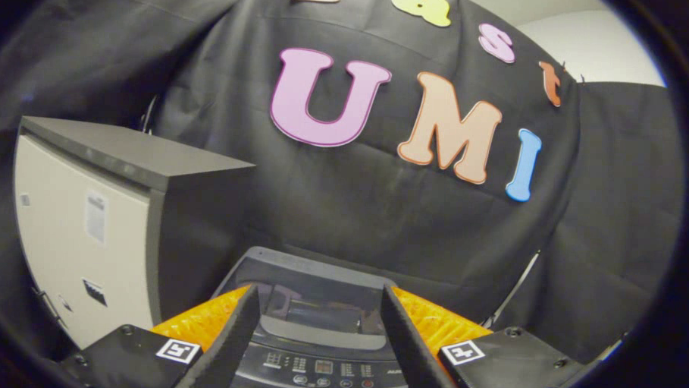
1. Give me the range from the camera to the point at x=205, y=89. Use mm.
about 521 millimetres
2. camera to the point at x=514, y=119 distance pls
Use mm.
about 636 millimetres
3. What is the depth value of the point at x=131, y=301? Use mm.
about 205 millimetres
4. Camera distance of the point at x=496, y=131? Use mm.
about 633 millimetres
